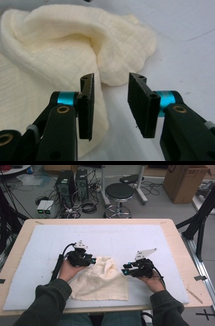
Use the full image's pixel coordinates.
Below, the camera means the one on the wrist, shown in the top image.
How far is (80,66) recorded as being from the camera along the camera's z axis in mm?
134

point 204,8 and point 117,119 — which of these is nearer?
point 117,119

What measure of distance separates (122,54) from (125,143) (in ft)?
0.279

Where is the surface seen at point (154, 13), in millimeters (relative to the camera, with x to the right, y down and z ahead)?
(73, -106, 234)

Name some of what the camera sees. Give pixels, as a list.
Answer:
- hump [65, 37]

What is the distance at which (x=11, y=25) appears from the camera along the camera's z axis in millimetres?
145

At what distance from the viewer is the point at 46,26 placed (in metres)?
0.143

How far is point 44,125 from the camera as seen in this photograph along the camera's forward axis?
0.068 metres

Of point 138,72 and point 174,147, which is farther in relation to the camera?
point 138,72

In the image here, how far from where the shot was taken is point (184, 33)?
0.201 m

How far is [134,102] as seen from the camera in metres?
0.091

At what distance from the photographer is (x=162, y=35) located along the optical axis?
0.203m

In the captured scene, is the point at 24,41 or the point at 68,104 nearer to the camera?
the point at 68,104

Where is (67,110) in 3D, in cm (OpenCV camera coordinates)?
(-1.9, 1.4, 6.8)

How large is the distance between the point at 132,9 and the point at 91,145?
220mm

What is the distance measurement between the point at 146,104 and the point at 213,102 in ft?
0.352

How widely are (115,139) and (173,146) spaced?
7.5 centimetres

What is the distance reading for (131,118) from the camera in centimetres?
14.1
